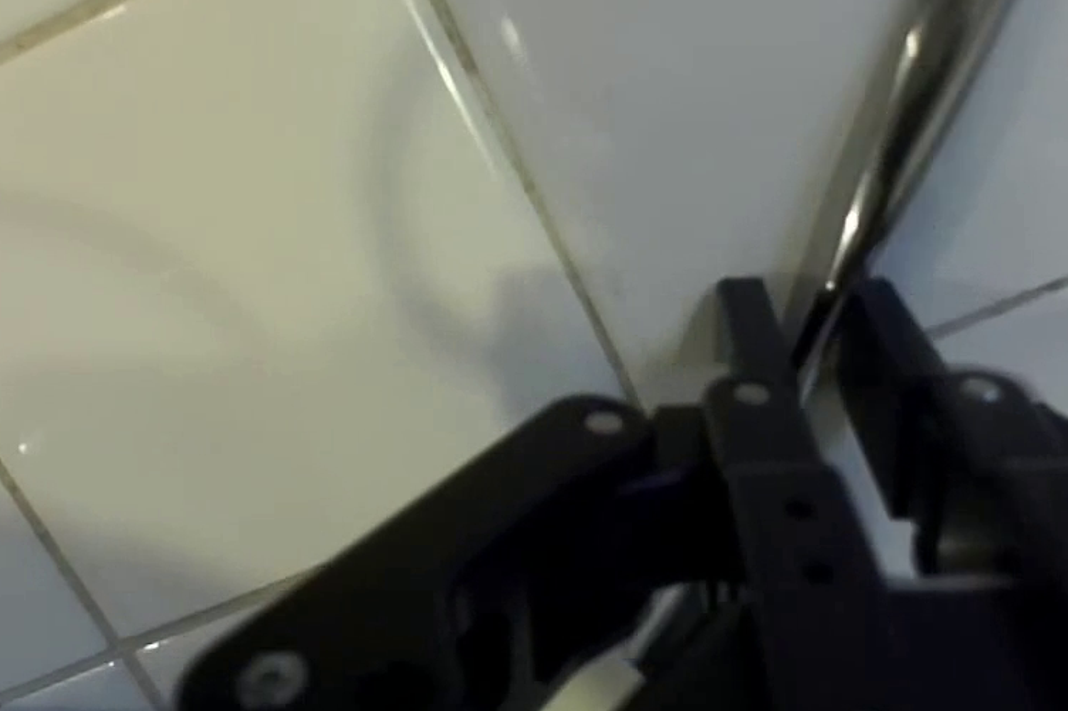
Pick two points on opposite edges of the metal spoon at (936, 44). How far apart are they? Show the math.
True size: about 1.3 cm
Opposite edges: (907, 30), (979, 66)
Size in pixels = sqrt((979 - 907)^2 + (66 - 30)^2) = 80 px
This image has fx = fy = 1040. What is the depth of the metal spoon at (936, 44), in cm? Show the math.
Distance = focal length * true size / size in pixels = 1040 * 1.3 / 80 = 16.9 cm
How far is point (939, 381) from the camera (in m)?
0.131
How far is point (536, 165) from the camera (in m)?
0.171
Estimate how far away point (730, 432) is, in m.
0.120
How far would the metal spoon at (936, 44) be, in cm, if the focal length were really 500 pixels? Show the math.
Distance = focal length * true size / size in pixels = 500 * 1.3 / 80 = 8.1 cm
